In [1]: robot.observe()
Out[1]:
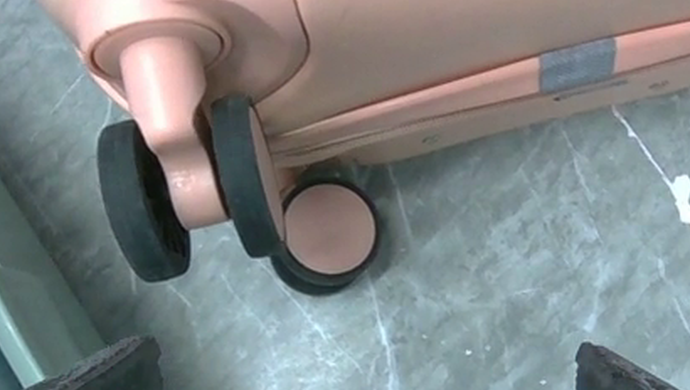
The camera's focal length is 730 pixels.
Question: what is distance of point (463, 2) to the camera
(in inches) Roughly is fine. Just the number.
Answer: 9

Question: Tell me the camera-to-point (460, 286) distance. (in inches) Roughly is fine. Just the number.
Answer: 16

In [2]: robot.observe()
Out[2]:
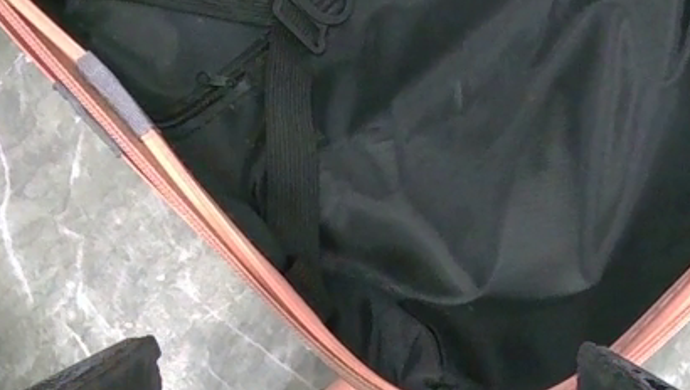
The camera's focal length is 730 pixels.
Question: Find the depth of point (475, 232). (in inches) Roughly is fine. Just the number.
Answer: 13

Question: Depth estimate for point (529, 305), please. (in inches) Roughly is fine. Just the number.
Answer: 13

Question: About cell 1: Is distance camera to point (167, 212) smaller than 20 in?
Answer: yes

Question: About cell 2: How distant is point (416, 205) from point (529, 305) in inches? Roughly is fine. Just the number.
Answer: 3

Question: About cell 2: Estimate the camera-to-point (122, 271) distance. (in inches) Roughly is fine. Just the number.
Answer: 14

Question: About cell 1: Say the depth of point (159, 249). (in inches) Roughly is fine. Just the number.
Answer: 9

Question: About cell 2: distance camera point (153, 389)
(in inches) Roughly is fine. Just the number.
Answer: 6

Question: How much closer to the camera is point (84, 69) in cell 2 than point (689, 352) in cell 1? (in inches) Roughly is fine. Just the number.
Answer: 6

